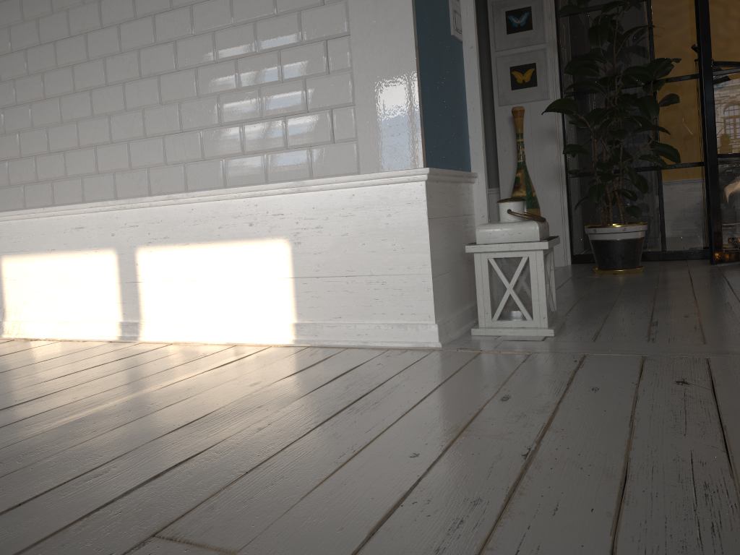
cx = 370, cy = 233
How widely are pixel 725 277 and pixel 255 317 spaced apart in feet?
7.96

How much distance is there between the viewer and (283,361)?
208cm

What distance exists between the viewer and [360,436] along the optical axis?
1314mm

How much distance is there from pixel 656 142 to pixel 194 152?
9.77 feet

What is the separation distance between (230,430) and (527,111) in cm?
368

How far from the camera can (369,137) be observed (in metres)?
2.17

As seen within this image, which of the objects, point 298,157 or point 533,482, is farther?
point 298,157

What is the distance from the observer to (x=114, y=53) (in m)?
2.65

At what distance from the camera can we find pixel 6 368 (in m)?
2.29

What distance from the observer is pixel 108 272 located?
276 cm

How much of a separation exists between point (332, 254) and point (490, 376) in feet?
2.63

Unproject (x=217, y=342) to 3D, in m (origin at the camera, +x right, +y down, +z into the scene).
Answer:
(-0.60, 0.42, 2.50)

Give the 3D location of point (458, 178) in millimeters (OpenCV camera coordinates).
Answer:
(334, -210, 2409)

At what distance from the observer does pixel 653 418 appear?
4.27ft

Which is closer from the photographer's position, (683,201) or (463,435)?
(463,435)

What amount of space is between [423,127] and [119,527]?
152 cm

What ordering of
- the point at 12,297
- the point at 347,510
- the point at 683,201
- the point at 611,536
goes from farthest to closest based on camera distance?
the point at 683,201
the point at 12,297
the point at 347,510
the point at 611,536

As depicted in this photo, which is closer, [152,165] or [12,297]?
[152,165]

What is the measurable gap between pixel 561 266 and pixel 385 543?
3872mm

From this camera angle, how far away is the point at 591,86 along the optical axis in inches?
153

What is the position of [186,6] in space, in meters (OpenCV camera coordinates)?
(-0.71, -0.88, 2.48)

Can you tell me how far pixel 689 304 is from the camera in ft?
8.47

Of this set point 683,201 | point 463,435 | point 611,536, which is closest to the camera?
point 611,536
